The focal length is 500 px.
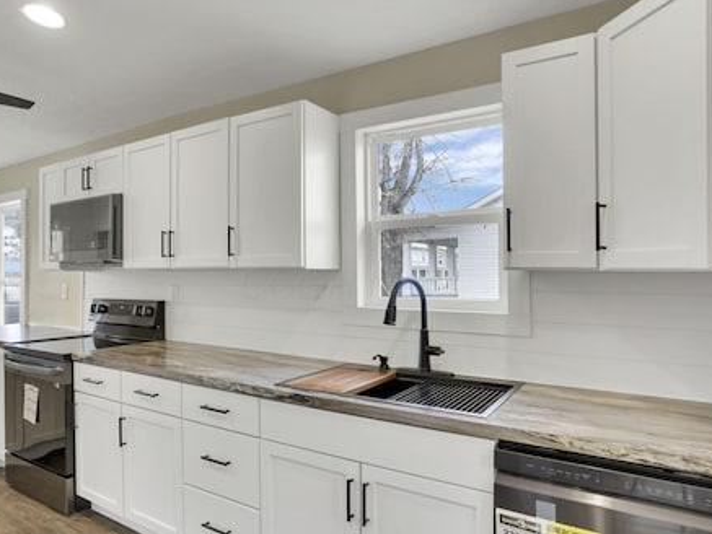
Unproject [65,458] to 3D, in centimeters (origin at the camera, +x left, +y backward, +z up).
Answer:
(159, -265, -105)

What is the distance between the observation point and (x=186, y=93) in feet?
9.65

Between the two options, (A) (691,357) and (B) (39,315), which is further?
(B) (39,315)

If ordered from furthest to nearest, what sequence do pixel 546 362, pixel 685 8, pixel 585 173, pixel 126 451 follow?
pixel 126 451 → pixel 546 362 → pixel 585 173 → pixel 685 8

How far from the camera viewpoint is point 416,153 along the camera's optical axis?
7.94 feet

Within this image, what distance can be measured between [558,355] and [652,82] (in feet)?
3.28

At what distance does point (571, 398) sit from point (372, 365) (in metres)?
0.90

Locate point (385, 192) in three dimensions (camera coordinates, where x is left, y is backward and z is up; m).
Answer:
(-0.14, -2.50, 0.37)

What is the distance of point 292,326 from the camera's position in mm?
2643

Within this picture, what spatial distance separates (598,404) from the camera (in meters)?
1.66

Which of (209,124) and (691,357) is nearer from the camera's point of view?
(691,357)

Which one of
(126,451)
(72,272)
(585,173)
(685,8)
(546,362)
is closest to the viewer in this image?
(685,8)

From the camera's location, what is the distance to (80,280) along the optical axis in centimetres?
379

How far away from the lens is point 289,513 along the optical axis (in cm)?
183

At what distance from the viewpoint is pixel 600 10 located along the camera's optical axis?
191 cm

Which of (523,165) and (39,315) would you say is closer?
(523,165)

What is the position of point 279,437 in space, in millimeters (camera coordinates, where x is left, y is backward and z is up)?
(291, -1849, -645)

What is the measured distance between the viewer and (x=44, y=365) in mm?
2736

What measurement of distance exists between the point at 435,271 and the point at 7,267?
4.43 meters

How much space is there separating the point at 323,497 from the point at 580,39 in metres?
1.77

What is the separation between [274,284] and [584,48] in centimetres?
179

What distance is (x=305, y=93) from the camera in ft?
8.84

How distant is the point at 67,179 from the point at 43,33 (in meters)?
1.13
